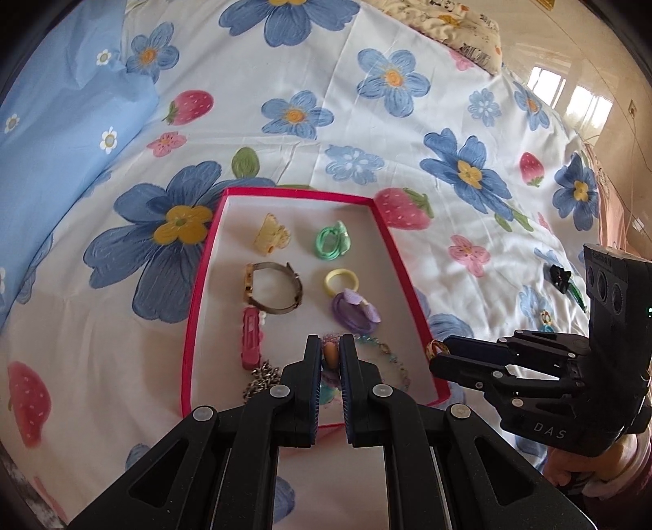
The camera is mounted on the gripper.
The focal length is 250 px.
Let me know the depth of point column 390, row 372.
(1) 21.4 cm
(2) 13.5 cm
1
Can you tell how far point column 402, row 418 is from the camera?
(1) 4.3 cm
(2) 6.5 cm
2
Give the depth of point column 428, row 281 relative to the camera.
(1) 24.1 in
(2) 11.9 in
2
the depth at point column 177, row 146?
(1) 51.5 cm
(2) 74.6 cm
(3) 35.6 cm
3
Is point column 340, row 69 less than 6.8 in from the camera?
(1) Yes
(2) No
2
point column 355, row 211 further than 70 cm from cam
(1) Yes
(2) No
2
